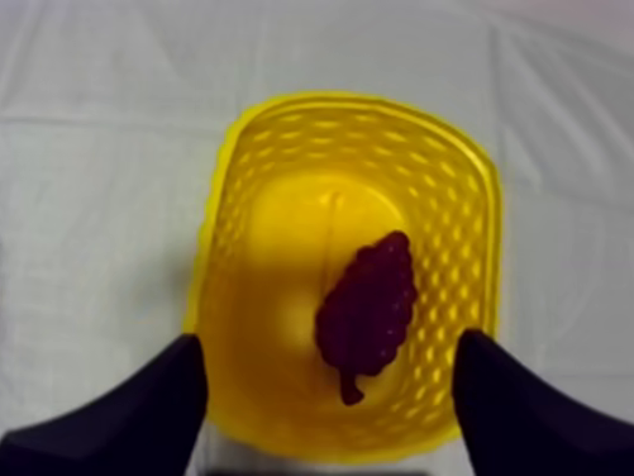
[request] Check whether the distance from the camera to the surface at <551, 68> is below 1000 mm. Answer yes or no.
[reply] yes
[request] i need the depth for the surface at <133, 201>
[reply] about 361 mm
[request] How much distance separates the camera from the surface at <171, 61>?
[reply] about 387 mm
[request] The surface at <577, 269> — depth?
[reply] about 399 mm
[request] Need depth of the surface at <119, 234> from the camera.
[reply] about 355 mm
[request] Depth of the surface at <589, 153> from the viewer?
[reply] about 426 mm
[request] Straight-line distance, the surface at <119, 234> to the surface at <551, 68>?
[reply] about 433 mm
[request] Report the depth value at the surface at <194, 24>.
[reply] about 396 mm
